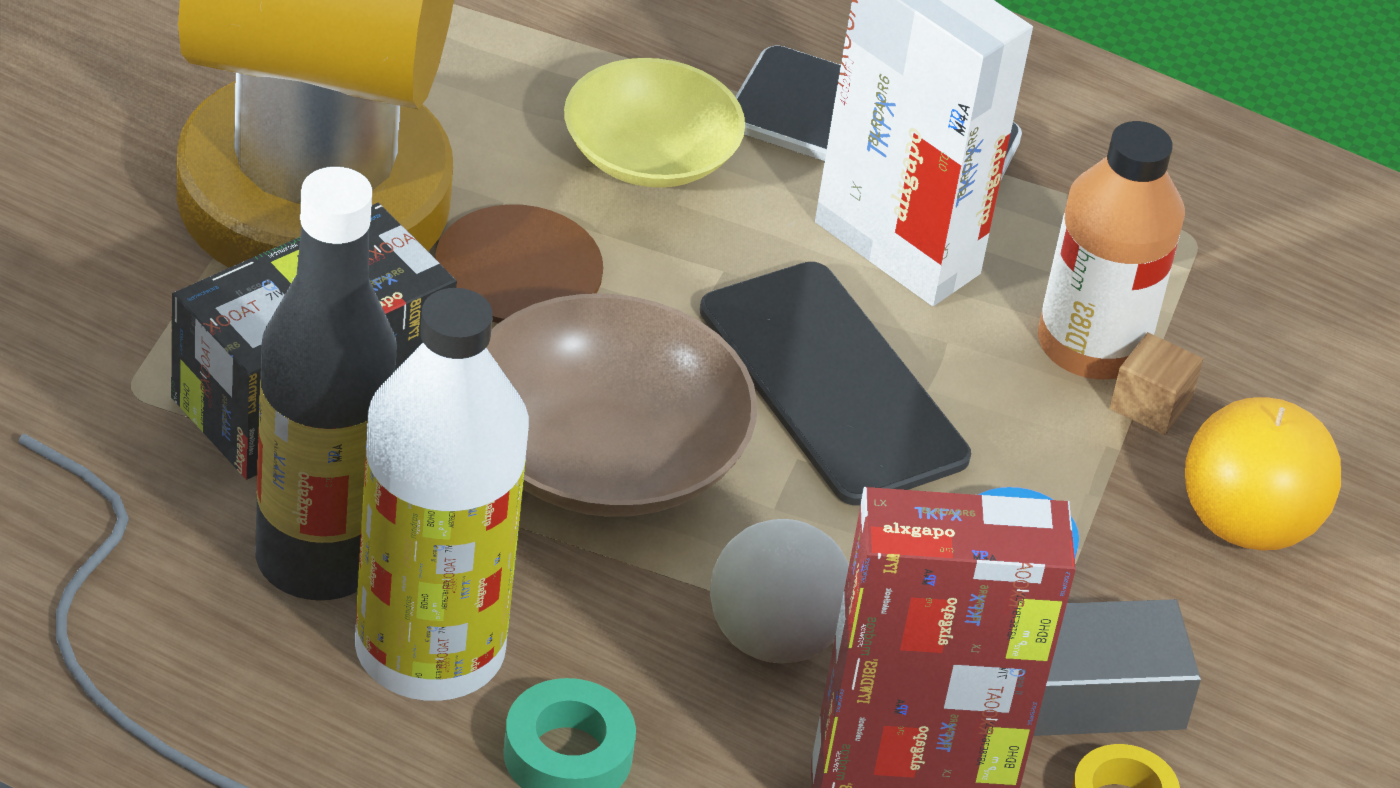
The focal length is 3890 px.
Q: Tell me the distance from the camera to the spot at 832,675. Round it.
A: Approx. 1.7 meters.
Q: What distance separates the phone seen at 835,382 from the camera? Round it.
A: Approx. 1.9 meters.
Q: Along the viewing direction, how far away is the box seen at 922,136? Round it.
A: Approx. 1.9 meters.
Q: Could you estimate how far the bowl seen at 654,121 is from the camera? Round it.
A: Approx. 2.1 meters.
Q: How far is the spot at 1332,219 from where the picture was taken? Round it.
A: Approx. 2.1 meters.
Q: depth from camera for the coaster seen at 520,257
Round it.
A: Approx. 2.0 meters.
